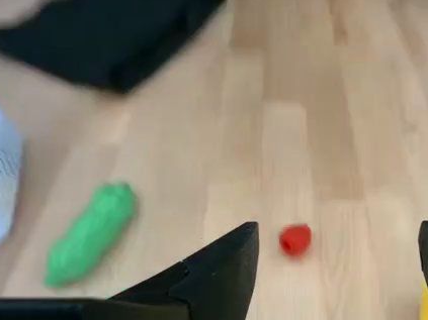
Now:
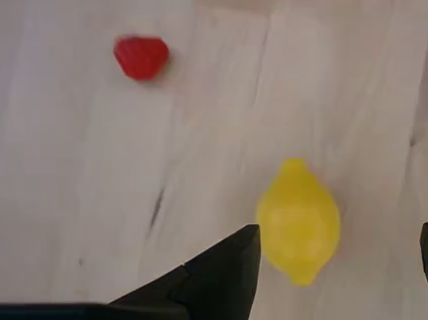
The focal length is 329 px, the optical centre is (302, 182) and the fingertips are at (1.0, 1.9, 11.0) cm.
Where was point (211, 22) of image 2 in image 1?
[331, 210]
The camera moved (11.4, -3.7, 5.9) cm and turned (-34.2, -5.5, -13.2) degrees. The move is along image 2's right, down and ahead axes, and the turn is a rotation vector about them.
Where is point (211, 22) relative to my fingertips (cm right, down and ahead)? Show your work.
Same point in image 1: (331, 210)
Lens distortion: small
Without the rotation = (331, 210) rotated by (34.2, 5.5, 13.2) degrees = (387, 10)
Disparity in x = 387 - 211 = 176 px
Pixels from centre = 387 - 302 = 85 px
Depth = (focal length * move right - pixels from centre * move ahead) / disparity = (329 * 11.4 - 85 * 5.9) / 176 = (3750.6 - 501.5) / 176 = 3249.1 / 176 = 18.5 cm
Right of the camera = (x - centre x) * depth / focal length = (211 - 302) * 18.5 / 329 = -5.1 cm
Down from the camera = (y - centre y) * depth / focal length = (22 - 182) * 18.5 / 329 = -9.0 cm
Offset = (right, down, depth) - fingertips = (-5.1, -9.0, 18.5) - (1.0, 1.9, 11.0) = (-6.1, -10.9, 7.5) cm
Would the fingertips close on that exact spot? no
